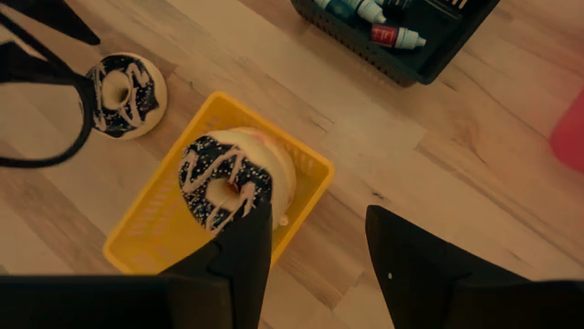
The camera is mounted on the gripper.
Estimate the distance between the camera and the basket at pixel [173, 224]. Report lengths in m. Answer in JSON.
{"estimate_m": 0.270}
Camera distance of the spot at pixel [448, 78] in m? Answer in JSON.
{"estimate_m": 0.267}
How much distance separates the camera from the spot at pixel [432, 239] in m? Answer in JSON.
{"estimate_m": 0.076}
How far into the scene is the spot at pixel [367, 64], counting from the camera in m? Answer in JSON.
{"estimate_m": 0.278}
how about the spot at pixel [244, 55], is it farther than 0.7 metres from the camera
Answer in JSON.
{"estimate": false}
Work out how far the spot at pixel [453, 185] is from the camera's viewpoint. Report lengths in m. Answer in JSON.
{"estimate_m": 0.254}
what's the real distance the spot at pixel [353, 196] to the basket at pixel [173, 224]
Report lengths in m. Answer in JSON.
{"estimate_m": 0.165}
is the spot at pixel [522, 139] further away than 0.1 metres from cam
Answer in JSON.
{"estimate": true}
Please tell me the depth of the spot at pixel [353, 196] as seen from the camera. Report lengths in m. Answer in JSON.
{"estimate_m": 0.262}
